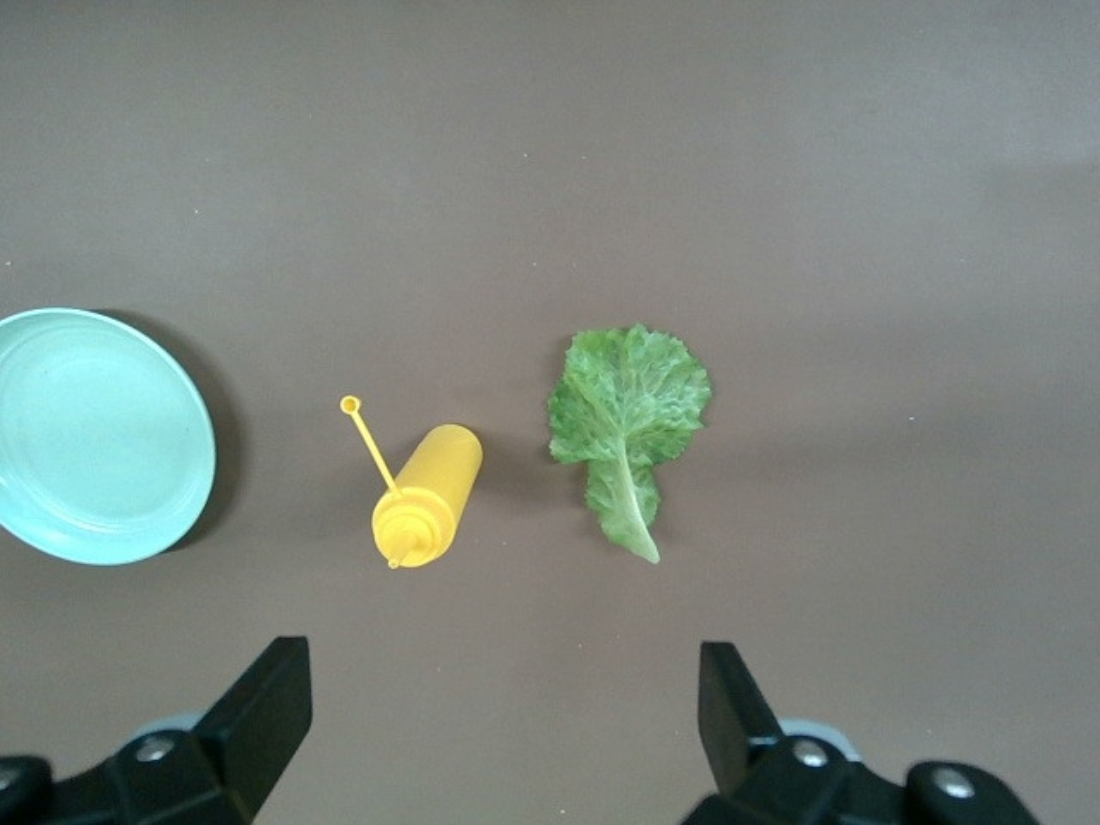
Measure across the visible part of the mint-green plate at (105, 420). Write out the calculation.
True size ≈ 19.3 cm
Edges: (107, 318), (107, 564)
Apparent size = 564 - 318 = 246 px
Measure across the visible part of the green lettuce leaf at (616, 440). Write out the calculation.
True size ≈ 13.8 cm
Edges: (593, 510), (653, 332)
Apparent size = √((653 - 593)² + (510 - 332)²) = 188 px
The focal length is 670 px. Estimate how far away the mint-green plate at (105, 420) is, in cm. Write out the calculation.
Distance from the camera = focal length · true size / apparent size = 670 · 19.3 / 246 = 52.6 cm
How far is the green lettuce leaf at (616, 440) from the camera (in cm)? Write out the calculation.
Distance from the camera = focal length · true size / apparent size = 670 · 13.8 / 188 = 49.2 cm
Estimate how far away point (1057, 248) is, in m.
0.466
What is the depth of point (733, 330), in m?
0.485
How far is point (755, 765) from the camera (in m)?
0.107
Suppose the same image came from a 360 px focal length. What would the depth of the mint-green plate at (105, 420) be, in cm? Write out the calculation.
Distance from the camera = focal length · true size / apparent size = 360 · 19.3 / 246 = 28.2 cm
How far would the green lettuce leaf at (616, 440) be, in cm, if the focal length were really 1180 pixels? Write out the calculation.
Distance from the camera = focal length · true size / apparent size = 1180 · 13.8 / 188 = 86.6 cm
